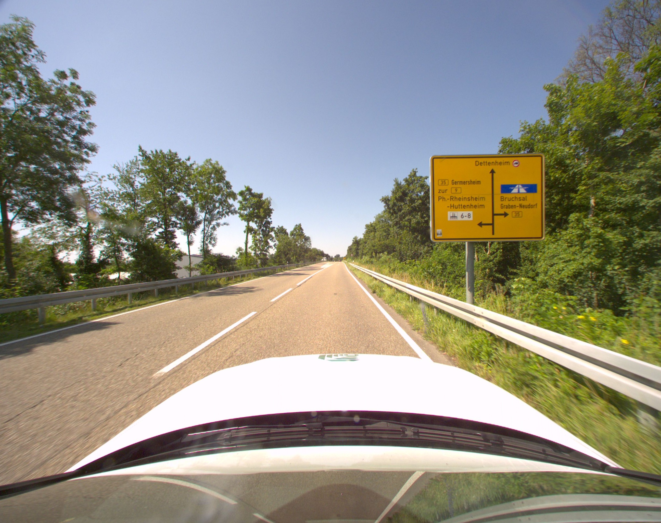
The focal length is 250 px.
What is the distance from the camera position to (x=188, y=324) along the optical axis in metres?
6.17

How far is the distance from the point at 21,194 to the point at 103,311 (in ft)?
36.2

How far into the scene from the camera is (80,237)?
18852mm

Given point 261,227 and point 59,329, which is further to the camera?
point 261,227

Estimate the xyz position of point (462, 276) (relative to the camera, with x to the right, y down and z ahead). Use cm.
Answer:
(671, 83, 1301)

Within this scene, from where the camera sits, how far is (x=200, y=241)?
24.4 metres

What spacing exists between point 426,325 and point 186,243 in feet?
101

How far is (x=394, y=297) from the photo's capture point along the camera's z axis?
347 inches

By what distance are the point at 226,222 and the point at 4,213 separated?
49.3 feet

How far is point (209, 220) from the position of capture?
2542 centimetres

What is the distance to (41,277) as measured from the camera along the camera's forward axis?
12188mm

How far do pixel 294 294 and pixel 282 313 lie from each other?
376cm

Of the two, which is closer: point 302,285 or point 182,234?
point 302,285

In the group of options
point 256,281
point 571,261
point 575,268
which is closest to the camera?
point 575,268

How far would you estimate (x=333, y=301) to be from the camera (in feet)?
29.6

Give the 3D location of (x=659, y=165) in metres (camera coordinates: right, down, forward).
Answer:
(11.08, -3.19, 8.45)

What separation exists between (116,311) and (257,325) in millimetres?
5419

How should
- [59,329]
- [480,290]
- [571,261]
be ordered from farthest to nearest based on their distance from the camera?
1. [480,290]
2. [571,261]
3. [59,329]

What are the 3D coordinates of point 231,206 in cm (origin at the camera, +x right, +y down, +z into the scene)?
(-1083, -548, 2581)

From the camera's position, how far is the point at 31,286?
1244 cm

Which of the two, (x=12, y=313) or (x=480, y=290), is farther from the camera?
(x=480, y=290)

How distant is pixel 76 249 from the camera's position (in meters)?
18.5

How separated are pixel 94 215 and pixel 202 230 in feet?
25.5
